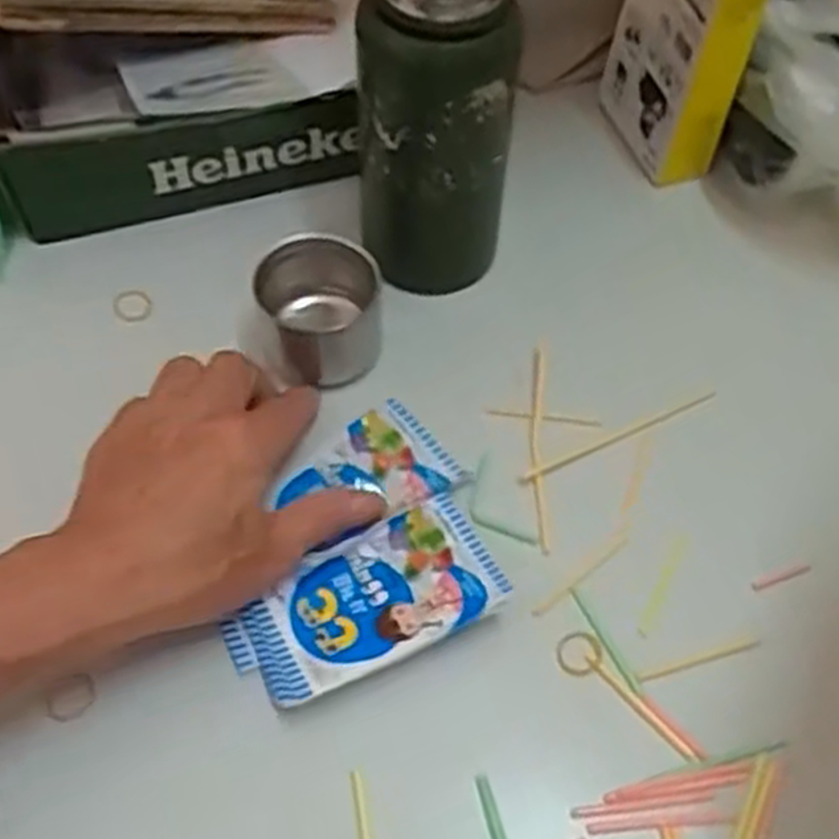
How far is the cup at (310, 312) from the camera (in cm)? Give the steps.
Endpoints: (318, 233), (318, 389)
Physical span ≈ 7.8 cm
Span in pixels = 389 - 233 = 156 px
Focal length ≈ 1030 px
Depth = focal length * physical span / span in pixels = 1030 * 7.8 / 156 = 51.5 cm
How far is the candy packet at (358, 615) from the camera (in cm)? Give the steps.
Endpoints: (255, 663), (485, 546)
Physical span ≈ 11.4 cm
Span in pixels = sqrt((485 - 255)^2 + (663 - 546)^2) = 258 px
Depth = focal length * physical span / span in pixels = 1030 * 11.4 / 258 = 45.5 cm
